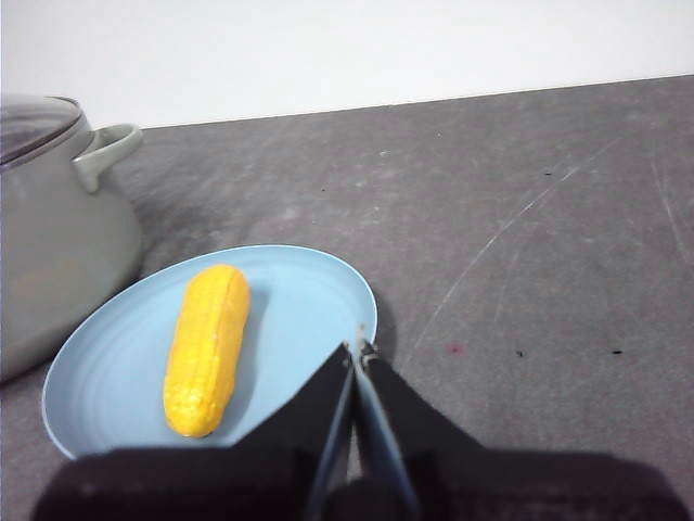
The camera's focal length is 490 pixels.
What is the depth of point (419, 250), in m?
0.399
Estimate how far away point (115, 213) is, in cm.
36.2
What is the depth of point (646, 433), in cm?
23.6
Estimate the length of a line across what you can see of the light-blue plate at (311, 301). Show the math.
Actual size ≈ 20.1 cm
Opposite edges: (63, 452), (329, 254)
Size in the image = √((329 − 63)² + (452 − 254)²) = 332 px
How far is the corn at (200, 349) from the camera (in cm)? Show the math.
Actual size ≈ 3.8 cm
Opposite edges: (172, 344), (238, 356)
Size in the image = √((238 − 172)² + (356 − 344)²) = 67 px
Distance from the camera = focal length × actual size / size in the image = 490 × 3.8 / 67 = 27.8 cm
